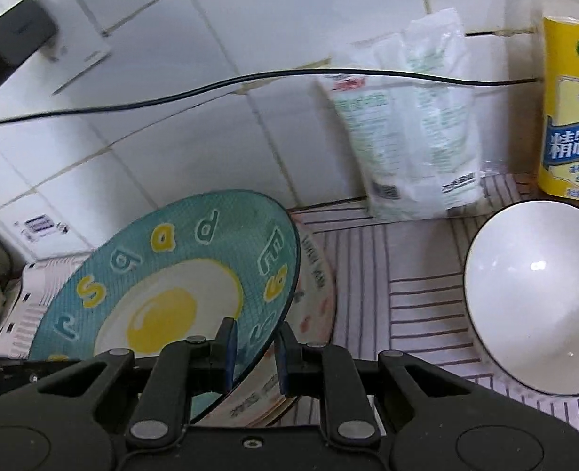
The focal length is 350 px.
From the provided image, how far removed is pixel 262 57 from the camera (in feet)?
0.771

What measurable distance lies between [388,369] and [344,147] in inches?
9.39

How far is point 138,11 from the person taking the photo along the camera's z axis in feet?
0.660

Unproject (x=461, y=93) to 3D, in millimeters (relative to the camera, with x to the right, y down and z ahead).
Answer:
(119, -97, 203)

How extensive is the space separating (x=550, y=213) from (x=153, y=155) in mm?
331

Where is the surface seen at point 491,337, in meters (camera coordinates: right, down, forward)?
(0.129, 0.061, 0.186)

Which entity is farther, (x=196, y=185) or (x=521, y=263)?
(x=196, y=185)

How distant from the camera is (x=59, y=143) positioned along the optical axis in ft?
0.968

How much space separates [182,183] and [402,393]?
30.9cm

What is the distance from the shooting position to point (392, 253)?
264mm

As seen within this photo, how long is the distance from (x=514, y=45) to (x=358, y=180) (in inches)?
7.48

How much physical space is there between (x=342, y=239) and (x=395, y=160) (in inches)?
3.43

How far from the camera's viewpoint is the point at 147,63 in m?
0.237

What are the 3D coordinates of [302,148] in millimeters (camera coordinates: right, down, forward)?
(12, -76, 297)

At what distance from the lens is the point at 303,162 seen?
30.9 centimetres

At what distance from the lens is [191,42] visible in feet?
0.737

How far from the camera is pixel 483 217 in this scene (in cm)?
25.3

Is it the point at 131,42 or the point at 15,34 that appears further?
the point at 131,42

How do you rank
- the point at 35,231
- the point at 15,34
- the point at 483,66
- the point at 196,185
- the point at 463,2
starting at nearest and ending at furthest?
the point at 15,34 → the point at 463,2 → the point at 483,66 → the point at 196,185 → the point at 35,231

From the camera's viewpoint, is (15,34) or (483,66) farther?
(483,66)

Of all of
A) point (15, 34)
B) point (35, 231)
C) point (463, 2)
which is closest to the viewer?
point (15, 34)

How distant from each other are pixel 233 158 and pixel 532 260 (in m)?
0.256

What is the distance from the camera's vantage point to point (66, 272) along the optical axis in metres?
0.404
